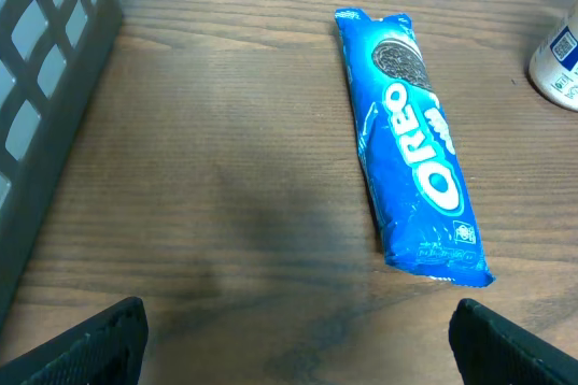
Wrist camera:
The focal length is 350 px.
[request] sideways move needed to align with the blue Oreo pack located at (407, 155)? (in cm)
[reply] right 6.2
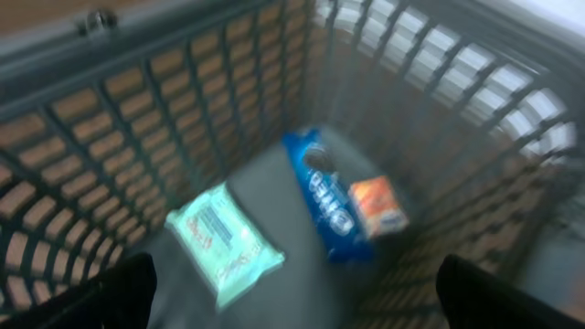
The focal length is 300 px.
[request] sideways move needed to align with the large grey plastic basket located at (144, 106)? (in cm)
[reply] left 12.5
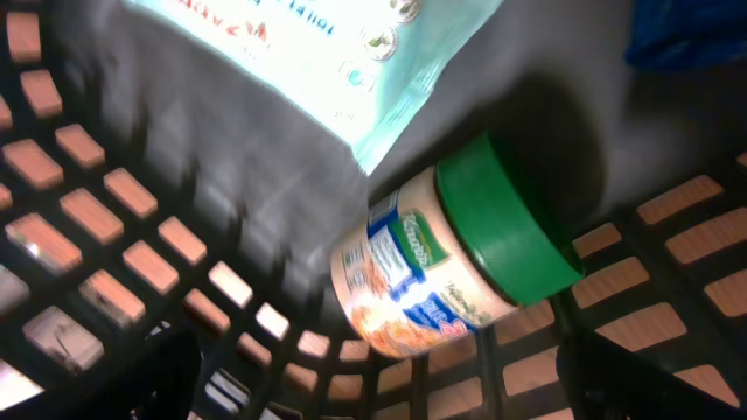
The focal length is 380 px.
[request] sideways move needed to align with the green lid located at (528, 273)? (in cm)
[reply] right 5.7
